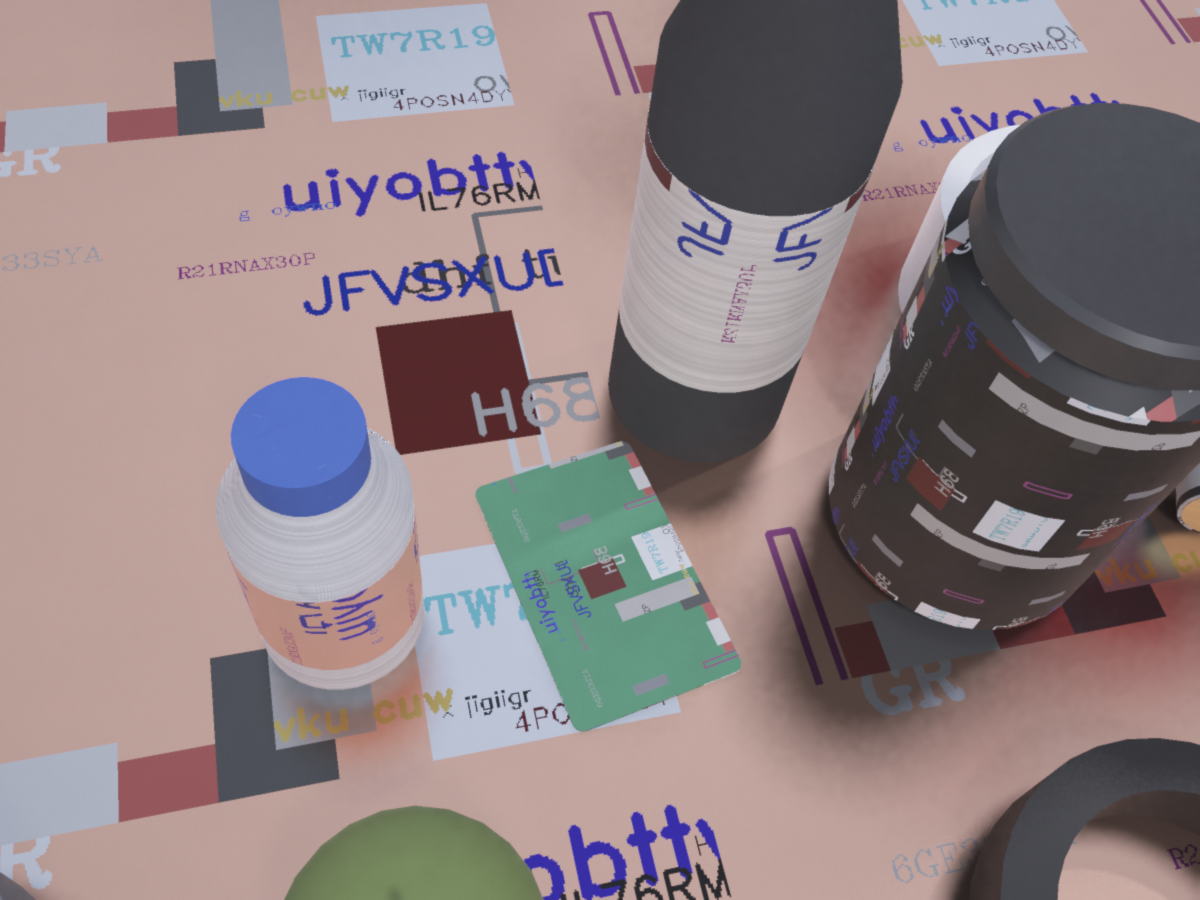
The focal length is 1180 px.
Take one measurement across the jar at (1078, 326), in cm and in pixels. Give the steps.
Actual size ≈ 15.3 cm
Endpoints: (940, 621), (1179, 115)
Size in pixels = √((1179 − 940)² + (621 − 115)²) = 560 px
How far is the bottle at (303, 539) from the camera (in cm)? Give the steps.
Actual size ≈ 4.5 cm
Endpoints: (233, 565), (412, 499)
Size in pixels = √((412 − 233)² + (565 − 499)²) = 191 px
Distance = focal length × actual size / size in pixels = 1180 × 4.5 / 191 = 27.8 cm
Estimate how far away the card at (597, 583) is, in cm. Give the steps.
Actual size ≈ 5.4 cm
Endpoints: (525, 614), (682, 547)
Size in pixels = √((682 − 525)² + (614 − 547)²) = 171 px
Distance = focal length × actual size / size in pixels = 1180 × 5.4 / 171 = 37.3 cm
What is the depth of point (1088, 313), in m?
0.250
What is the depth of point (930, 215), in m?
0.404
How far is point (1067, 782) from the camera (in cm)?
31.3
